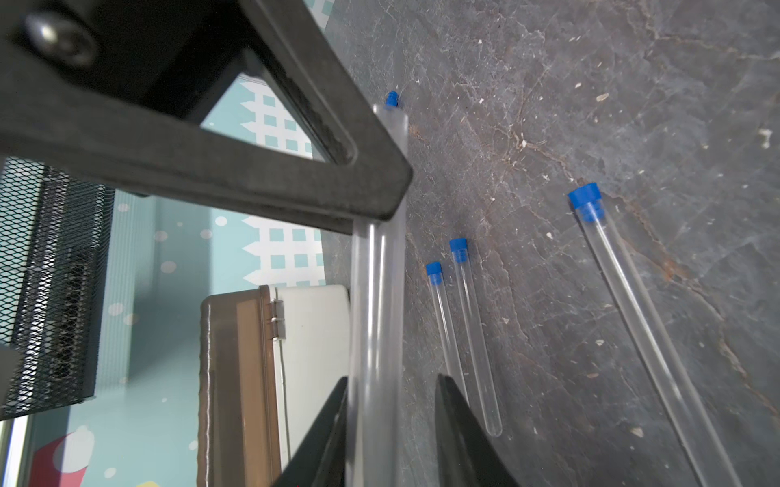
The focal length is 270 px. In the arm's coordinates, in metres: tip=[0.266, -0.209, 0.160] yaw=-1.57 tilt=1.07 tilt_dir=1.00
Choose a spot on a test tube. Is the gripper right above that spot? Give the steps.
Test tube: at (697, 435)
Spot straight below the gripper: (590, 322)
Offset right in the picture ≈ 0.046 m
Offset up in the picture ≈ -0.044 m
Picture right, in the arm's axes = (cos(yaw), sin(yaw)) = (cos(-1.57), sin(-1.57)) = (0.001, -1.000)
Picture up, in the arm's axes = (-sin(yaw), cos(yaw)) = (1.000, 0.001)
Move = offset right * picture right + offset up * picture up = 0.046 * (0.001, -1.000) + (-0.044) * (1.000, 0.001) = (-0.044, -0.046) m
Goal = tip + move = (0.266, -0.209) + (-0.044, -0.046) = (0.222, -0.255) m
Length of the move = sqrt((-0.044)^2 + (-0.046)^2) = 0.064 m
Lined up (within 0.02 m)? 0.064 >= 0.02, so no
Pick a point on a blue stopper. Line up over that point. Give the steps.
Blue stopper: at (586, 197)
Spot straight below the gripper: (590, 322)
Offset right in the picture ≈ 0.004 m
Offset up in the picture ≈ 0.075 m
Picture right, in the arm's axes = (cos(yaw), sin(yaw)) = (cos(-1.57), sin(-1.57)) = (0.001, -1.000)
Picture up, in the arm's axes = (-sin(yaw), cos(yaw)) = (1.000, 0.001)
Move = offset right * picture right + offset up * picture up = 0.004 * (0.001, -1.000) + 0.075 * (1.000, 0.001) = (0.075, -0.004) m
Goal = tip + move = (0.266, -0.209) + (0.075, -0.004) = (0.341, -0.213) m
Length of the move = sqrt(0.075^2 + (-0.004)^2) = 0.075 m
Lined up before moving (within 0.02 m)? 0.075 >= 0.02, so no
